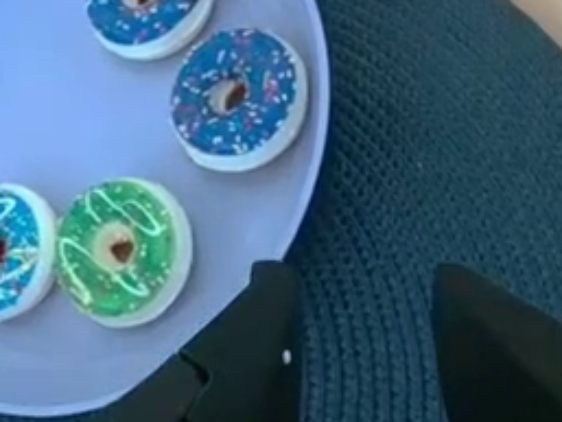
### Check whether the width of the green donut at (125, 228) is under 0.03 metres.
no

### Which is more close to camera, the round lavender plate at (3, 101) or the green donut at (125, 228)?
the green donut

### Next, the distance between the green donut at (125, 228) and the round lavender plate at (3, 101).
9.1 centimetres

